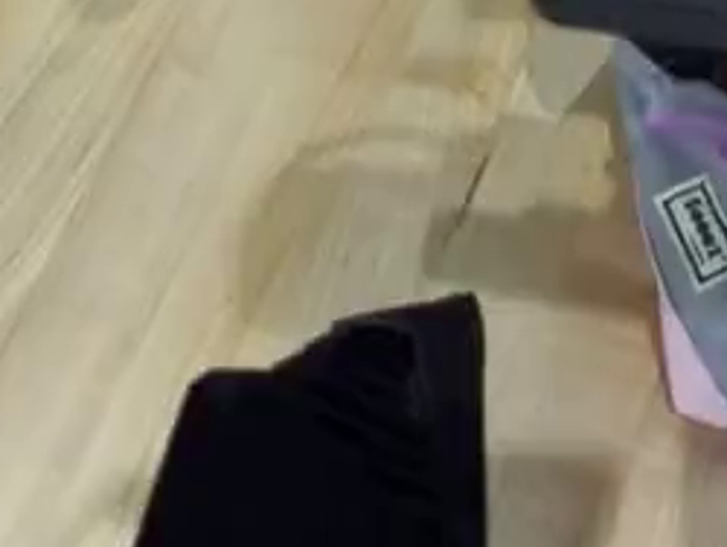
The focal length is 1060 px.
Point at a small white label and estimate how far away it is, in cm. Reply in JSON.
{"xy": [699, 225], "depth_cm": 36.9}
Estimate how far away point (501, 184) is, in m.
0.416
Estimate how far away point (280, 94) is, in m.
0.422
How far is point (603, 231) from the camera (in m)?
0.413
